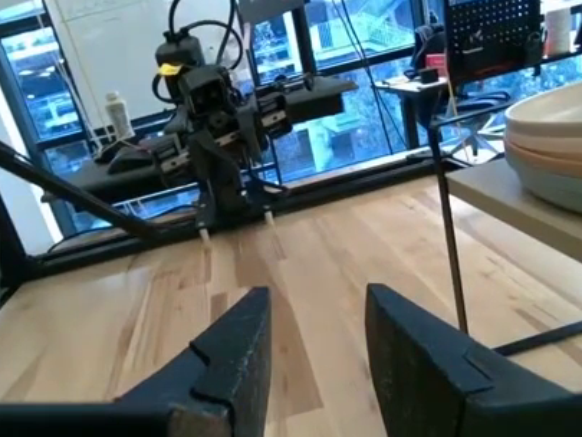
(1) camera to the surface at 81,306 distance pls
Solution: 60.3 cm.
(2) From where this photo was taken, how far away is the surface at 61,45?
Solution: 297.4 cm.
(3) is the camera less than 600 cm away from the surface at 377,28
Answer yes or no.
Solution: Yes.
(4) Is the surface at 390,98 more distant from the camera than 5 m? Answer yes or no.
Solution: No.
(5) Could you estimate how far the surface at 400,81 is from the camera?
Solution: 279.6 cm.
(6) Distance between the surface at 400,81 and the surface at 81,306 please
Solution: 255.2 cm.
